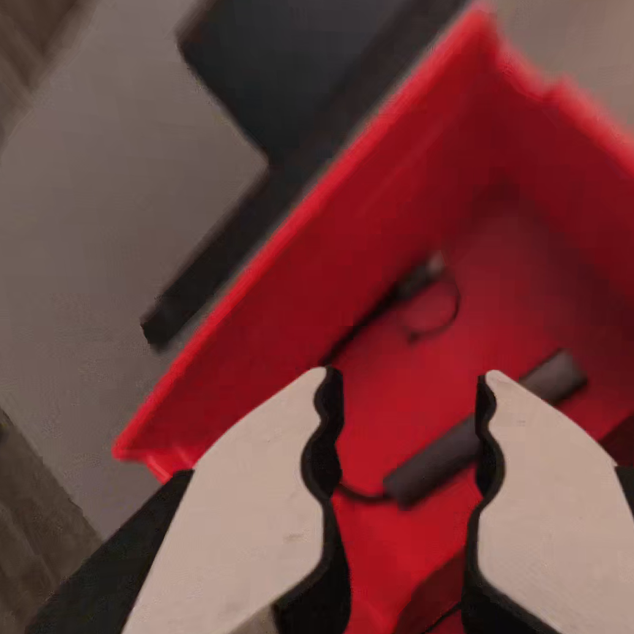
Q: How big is the depth gap between the dark grey hub located at <428, 470> and the red bin located at <396, 215>?
A: Roughly 3.3 cm.
Q: Say which is more distant from the camera: point <615, 286> or the black mat located at <332, 12>.
A: The black mat located at <332, 12> is the farther one.
Q: What's the depth of point <75, 71> in this frame?
A: Approximately 37.7 cm.
Q: Depth to point <471, 190>, please.
A: Point <471, 190> sits about 23.8 cm away.
